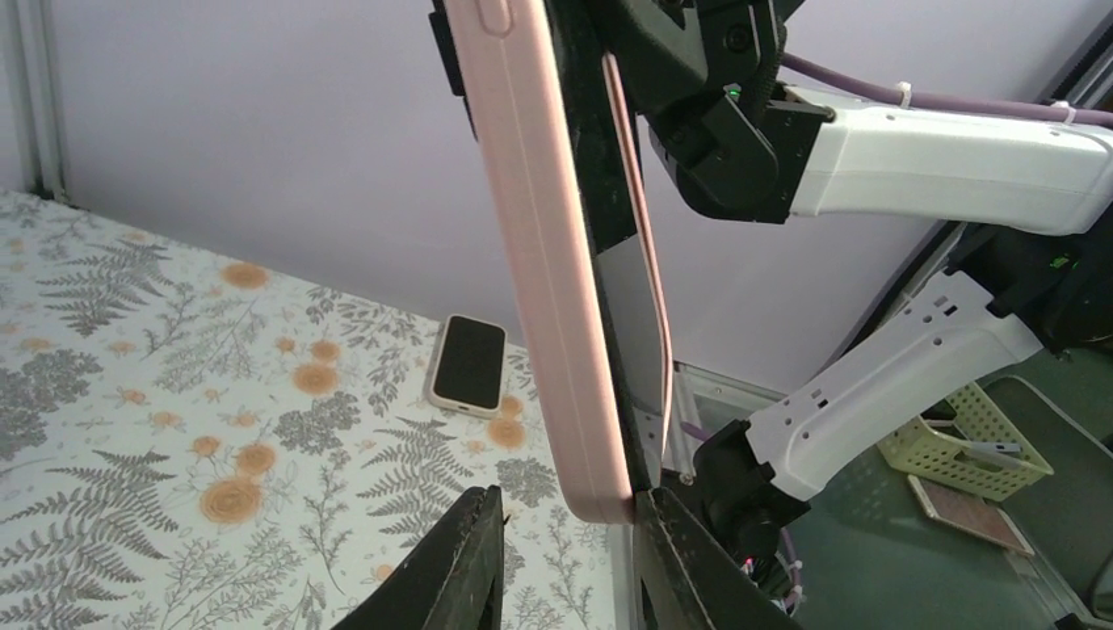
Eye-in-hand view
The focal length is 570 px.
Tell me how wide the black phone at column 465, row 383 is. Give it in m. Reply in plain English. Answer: The real-world width of the black phone at column 465, row 383 is close to 0.08 m.
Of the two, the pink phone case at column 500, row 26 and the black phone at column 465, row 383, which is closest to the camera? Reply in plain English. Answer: Comparing the pink phone case at column 500, row 26 with the black phone at column 465, row 383, the nearer to the camera is the pink phone case.
